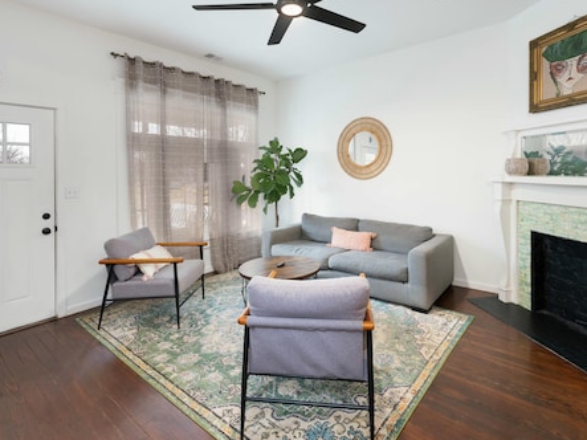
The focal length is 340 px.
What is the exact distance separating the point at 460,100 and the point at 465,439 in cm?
358

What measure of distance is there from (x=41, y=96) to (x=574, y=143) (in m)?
4.95

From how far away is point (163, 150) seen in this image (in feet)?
13.6

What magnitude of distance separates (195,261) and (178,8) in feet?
8.51

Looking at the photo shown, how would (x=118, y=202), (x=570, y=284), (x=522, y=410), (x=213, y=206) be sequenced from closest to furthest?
(x=522, y=410)
(x=570, y=284)
(x=118, y=202)
(x=213, y=206)

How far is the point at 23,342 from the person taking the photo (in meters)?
2.97

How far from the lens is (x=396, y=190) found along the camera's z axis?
4.64 meters

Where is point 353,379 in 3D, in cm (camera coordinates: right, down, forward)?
(33, 88, 189)

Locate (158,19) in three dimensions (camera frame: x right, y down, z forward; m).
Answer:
(-1.40, -2.08, 3.43)

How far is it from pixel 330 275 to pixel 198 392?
84.1 inches

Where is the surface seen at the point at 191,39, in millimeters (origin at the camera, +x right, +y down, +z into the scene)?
(-1204, -2139, 3918)

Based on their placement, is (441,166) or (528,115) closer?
(528,115)

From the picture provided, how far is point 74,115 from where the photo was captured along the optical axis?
3486 millimetres

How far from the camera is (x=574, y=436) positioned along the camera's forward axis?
1830 millimetres

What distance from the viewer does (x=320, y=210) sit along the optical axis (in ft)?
18.0

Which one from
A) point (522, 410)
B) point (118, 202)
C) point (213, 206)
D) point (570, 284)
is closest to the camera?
point (522, 410)

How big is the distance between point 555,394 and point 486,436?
0.72 m

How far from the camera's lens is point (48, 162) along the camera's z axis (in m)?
3.33

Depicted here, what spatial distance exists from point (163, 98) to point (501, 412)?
14.4ft

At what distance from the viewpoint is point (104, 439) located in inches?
73.7

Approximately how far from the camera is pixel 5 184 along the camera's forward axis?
10.1 feet

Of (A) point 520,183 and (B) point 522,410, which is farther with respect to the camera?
(A) point 520,183
